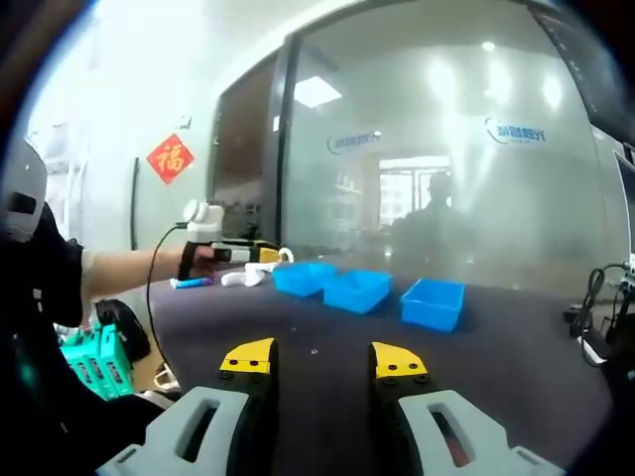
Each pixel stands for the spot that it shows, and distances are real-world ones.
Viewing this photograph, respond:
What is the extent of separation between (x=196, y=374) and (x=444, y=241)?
0.728m

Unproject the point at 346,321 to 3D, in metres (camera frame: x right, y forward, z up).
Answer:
(0.035, 0.388, -0.148)

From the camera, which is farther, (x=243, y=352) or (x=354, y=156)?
(x=354, y=156)

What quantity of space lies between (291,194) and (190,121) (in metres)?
1.329

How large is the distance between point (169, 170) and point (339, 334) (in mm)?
1772

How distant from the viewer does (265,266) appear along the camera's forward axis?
74.5 centimetres

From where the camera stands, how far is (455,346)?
266 millimetres

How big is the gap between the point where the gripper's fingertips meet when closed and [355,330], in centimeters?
24.7

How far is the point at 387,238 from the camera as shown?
748 millimetres

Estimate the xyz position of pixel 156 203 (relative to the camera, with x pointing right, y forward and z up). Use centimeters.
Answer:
(-136.1, 122.5, 33.0)

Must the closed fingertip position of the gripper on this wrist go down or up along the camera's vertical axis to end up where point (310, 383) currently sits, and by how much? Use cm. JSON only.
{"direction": "down", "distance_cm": 11.2}

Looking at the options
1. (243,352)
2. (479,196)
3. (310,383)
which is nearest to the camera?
(243,352)

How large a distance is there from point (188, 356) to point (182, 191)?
1635 millimetres

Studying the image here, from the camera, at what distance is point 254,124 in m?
1.231

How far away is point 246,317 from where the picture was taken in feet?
1.259

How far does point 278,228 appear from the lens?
1.033 meters

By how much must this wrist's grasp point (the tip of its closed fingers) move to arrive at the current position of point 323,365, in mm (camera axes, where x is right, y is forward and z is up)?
(-18, 125, -108)

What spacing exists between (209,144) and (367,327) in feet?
6.191

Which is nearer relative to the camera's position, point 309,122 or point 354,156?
point 354,156

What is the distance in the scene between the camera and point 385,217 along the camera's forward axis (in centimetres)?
74.4

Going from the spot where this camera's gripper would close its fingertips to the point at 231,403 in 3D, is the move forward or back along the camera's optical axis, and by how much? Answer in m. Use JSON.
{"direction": "back", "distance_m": 0.079}

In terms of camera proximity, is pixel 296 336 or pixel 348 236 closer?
pixel 296 336

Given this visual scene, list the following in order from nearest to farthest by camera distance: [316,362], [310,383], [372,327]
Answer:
[310,383]
[316,362]
[372,327]

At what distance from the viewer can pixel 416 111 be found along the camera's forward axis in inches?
24.12

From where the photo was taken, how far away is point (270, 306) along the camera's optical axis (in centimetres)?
45.0

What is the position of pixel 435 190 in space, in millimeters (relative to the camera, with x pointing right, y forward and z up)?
(357, 627, 183)

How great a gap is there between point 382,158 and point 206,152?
1.540 meters
